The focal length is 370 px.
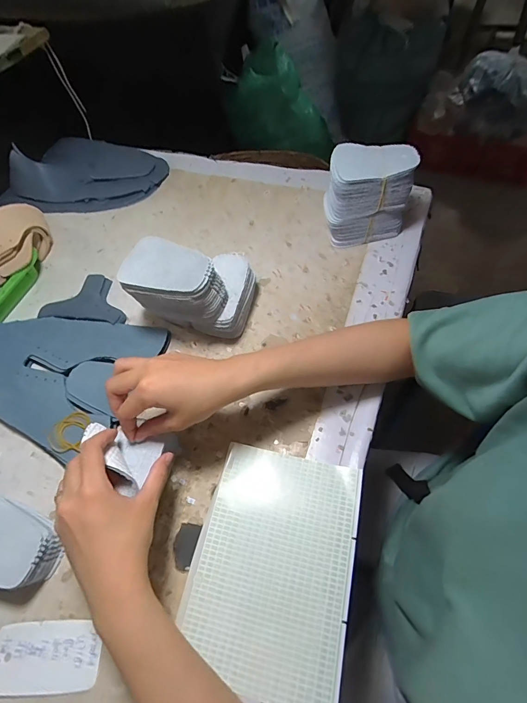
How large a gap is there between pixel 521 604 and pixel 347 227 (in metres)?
0.439

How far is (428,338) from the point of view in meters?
0.367

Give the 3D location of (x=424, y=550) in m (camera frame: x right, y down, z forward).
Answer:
(0.145, 0.180, 0.335)

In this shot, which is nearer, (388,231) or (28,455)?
(28,455)

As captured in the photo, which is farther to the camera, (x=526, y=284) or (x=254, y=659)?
(x=526, y=284)

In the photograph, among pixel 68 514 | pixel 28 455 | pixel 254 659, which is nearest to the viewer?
pixel 68 514

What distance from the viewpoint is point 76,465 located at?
0.323 metres

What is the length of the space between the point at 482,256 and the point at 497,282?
0.451 feet

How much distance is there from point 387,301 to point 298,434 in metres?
0.216

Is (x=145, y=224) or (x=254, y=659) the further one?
(x=145, y=224)

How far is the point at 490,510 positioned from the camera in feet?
0.819

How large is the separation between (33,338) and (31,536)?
260 millimetres

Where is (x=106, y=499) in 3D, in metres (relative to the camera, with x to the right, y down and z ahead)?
(-0.126, 0.119, 0.298)

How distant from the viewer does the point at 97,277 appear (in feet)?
1.816

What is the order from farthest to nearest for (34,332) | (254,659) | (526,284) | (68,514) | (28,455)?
1. (526,284)
2. (34,332)
3. (28,455)
4. (254,659)
5. (68,514)

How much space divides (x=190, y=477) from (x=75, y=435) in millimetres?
145

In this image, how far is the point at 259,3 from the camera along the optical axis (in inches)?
66.80

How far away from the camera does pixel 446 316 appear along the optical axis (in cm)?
35.4

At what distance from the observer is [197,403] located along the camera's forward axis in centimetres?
33.6

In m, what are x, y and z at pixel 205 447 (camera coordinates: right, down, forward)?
(-0.067, 0.110, 0.425)

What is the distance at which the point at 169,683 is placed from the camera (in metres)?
0.252

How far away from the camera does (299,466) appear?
400mm

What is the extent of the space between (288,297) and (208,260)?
14.5 centimetres
